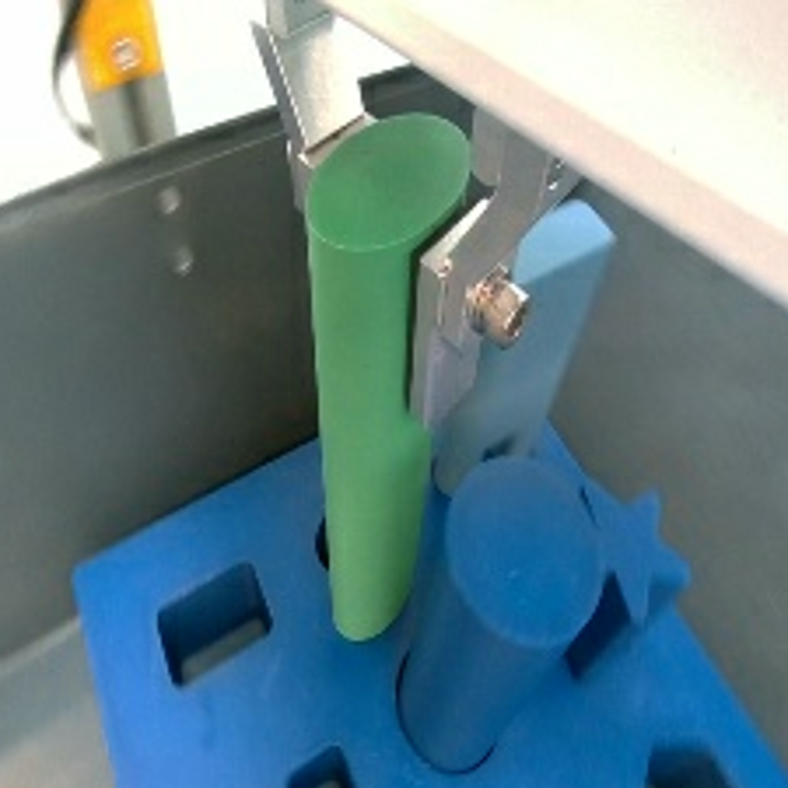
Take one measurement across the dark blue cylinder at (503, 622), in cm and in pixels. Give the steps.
Actual size: about 9.8 cm
Edge pixels: (462, 767), (548, 468)
Size in pixels = sqrt((548 - 462)^2 + (767 - 468)^2) = 311 px
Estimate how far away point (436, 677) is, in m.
0.166
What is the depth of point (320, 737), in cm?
21.0
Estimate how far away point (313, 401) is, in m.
0.302
